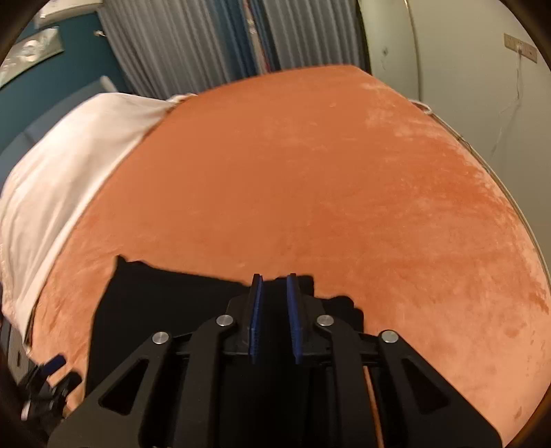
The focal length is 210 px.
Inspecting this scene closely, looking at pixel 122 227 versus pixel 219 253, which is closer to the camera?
pixel 219 253

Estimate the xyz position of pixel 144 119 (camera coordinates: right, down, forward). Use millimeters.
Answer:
(-722, -577, 916)

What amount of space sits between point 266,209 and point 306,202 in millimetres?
67

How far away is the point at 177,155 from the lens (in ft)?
1.964

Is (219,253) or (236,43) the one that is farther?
(236,43)

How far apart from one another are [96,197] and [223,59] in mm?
1623

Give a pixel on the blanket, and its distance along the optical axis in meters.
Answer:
[310,172], 0.395 meters

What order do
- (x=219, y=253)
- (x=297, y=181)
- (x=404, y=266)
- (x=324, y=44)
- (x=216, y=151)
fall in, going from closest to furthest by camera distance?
(x=404, y=266) < (x=219, y=253) < (x=297, y=181) < (x=216, y=151) < (x=324, y=44)

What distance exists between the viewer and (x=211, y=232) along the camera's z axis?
0.351 m

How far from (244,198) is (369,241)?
23.1cm

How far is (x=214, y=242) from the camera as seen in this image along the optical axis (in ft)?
1.094

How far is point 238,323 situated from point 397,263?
0.235 metres

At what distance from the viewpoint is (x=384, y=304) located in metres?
0.211

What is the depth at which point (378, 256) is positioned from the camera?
0.252 m

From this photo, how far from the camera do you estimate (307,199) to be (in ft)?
1.147

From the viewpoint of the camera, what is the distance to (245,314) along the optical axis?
3.25 inches

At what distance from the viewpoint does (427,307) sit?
191mm

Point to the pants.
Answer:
(165,303)

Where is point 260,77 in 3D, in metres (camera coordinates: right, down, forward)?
(-0.091, -0.934, 1.126)
